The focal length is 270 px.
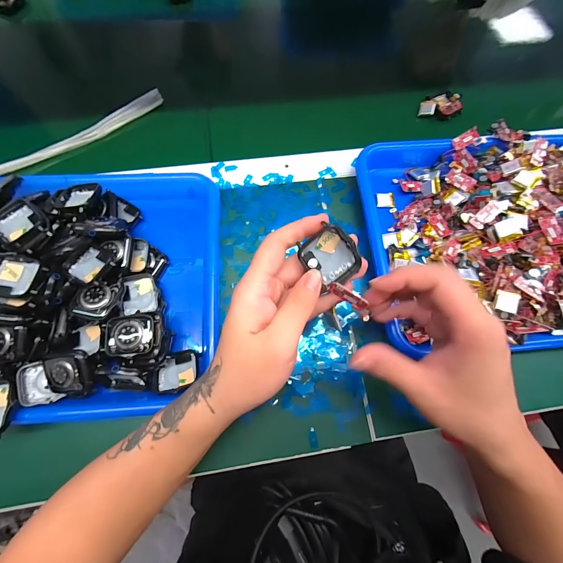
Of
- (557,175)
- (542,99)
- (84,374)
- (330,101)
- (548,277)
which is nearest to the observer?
(84,374)

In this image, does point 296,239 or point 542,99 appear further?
point 542,99

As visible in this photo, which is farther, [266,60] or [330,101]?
[266,60]

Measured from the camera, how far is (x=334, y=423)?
0.273 metres

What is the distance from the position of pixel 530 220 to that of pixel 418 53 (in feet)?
3.494

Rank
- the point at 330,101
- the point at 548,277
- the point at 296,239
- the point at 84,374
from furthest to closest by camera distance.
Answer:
the point at 330,101, the point at 548,277, the point at 84,374, the point at 296,239

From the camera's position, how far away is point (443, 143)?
332 millimetres

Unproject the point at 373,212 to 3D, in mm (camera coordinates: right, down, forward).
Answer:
(102, -76, 305)

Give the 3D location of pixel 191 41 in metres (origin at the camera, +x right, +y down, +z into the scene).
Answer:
(-0.276, -0.736, 0.839)

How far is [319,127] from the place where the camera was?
20.26 inches

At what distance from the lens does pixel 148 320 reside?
25.9 centimetres

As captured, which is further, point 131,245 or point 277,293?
point 131,245

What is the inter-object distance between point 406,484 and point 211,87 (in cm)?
116.2

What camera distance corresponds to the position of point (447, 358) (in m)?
0.173

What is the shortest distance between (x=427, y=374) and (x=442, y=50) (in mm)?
1257

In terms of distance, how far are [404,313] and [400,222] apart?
13.0 centimetres

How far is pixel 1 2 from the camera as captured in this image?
416 mm

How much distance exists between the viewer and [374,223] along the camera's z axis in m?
0.299

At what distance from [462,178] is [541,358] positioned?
0.369m

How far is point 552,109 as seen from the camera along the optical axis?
0.953 metres

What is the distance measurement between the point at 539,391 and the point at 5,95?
2622 mm

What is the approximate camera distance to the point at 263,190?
342mm

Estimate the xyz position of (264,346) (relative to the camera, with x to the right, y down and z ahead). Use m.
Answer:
(-0.011, 0.040, 0.171)
